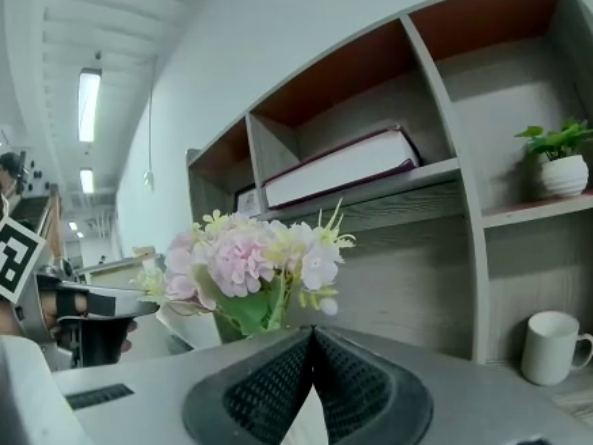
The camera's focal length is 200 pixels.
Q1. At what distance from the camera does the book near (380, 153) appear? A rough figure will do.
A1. 21 centimetres.

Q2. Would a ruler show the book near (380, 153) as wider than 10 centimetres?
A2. no

